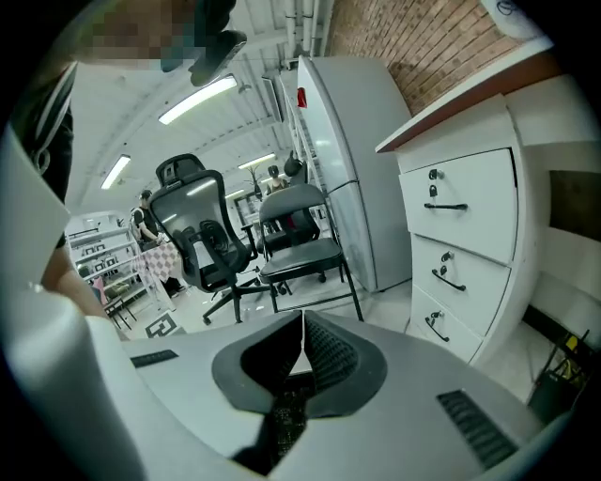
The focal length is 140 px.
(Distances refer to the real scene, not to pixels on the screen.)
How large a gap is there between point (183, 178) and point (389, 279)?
1.31m

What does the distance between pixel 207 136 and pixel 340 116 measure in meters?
3.40

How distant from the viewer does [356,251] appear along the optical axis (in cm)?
82.7

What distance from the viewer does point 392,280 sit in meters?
0.76

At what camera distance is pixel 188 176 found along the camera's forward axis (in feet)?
2.02

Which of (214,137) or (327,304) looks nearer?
(327,304)

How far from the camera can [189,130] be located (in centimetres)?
189.0

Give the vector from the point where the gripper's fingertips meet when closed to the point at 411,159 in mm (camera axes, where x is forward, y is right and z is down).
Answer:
(176, 287, -266)

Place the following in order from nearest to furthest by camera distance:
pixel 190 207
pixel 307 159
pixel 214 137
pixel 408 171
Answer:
pixel 408 171
pixel 190 207
pixel 307 159
pixel 214 137

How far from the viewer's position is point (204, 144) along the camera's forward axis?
8.343ft

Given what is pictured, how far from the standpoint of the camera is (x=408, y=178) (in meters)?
0.31

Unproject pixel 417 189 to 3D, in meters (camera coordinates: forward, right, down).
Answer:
(0.292, 0.290, -0.134)

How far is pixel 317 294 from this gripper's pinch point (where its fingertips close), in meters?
0.97

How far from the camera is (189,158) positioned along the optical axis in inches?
24.04

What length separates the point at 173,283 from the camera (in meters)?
1.79

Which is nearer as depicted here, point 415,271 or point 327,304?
point 415,271

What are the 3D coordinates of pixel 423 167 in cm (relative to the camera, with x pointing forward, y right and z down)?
(25.0, 28.3, -17.4)

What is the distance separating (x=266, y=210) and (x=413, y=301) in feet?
3.00

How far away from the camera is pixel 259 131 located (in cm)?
269.6

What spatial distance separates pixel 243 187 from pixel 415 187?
4.10m

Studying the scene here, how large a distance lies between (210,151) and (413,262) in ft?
13.43

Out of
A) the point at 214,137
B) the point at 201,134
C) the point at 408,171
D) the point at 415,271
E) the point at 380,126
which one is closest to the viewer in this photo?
the point at 408,171

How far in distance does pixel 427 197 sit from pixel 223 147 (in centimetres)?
397.1

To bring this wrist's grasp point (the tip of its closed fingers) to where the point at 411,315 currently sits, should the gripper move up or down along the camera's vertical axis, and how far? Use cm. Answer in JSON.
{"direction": "down", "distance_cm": 24.8}

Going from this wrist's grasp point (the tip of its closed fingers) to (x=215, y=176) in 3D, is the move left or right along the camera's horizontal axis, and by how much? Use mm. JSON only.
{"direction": "left", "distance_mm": 491}

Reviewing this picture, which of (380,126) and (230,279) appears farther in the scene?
(230,279)

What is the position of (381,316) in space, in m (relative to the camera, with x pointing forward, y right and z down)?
(0.630, 0.406, 0.386)
